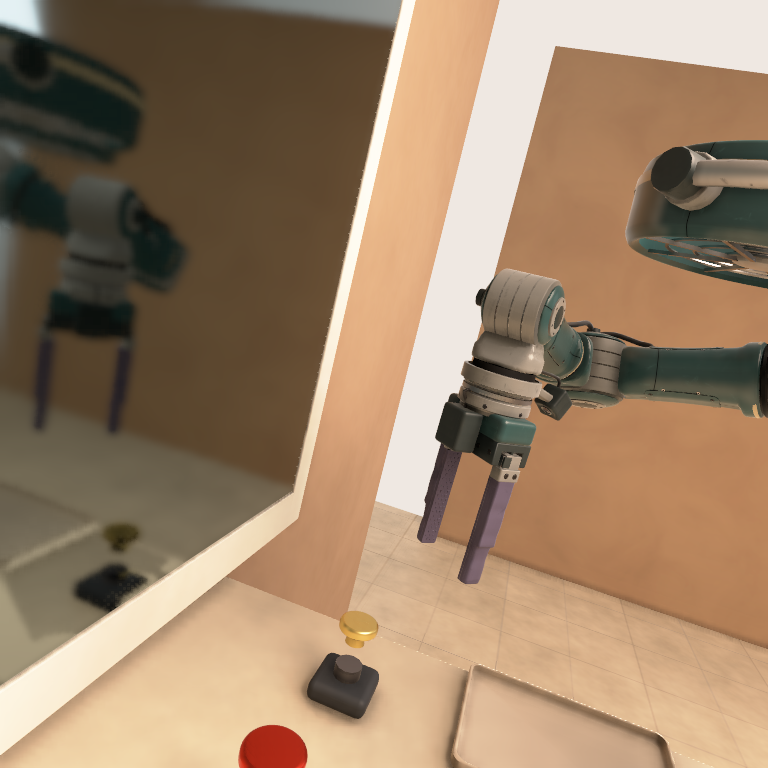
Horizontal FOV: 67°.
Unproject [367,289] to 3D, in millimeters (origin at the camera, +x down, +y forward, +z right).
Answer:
(-171, 1046, -30)

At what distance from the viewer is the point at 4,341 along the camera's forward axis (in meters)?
0.27

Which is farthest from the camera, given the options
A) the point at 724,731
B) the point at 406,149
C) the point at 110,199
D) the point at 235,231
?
the point at 724,731

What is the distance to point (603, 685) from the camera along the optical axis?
2307 millimetres

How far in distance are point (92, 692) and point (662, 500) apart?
3.05 meters

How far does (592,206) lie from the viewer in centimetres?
296.8

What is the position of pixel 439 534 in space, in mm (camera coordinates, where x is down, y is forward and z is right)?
(874, 3355, 322)

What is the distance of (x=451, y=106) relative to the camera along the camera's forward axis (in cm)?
126.6

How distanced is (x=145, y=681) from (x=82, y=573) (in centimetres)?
23.9

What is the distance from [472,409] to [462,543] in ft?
9.83

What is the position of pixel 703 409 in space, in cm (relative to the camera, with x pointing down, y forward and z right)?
(12.9, 292.6, 161.7)

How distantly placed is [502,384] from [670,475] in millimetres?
2920

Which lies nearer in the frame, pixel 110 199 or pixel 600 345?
pixel 110 199

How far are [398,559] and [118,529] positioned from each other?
2.69 metres

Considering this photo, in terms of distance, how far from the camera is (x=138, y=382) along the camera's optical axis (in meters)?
0.38

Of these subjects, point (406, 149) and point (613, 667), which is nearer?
point (406, 149)

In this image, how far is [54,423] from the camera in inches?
12.49

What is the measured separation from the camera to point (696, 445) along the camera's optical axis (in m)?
2.95

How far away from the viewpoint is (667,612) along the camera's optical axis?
120.78 inches

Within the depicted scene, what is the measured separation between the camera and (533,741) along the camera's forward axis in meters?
0.59

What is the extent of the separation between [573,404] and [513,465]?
23.3 cm

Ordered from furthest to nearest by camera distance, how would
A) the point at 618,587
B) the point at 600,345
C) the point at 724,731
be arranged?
1. the point at 618,587
2. the point at 724,731
3. the point at 600,345

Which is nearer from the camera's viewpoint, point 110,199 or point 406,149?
point 110,199
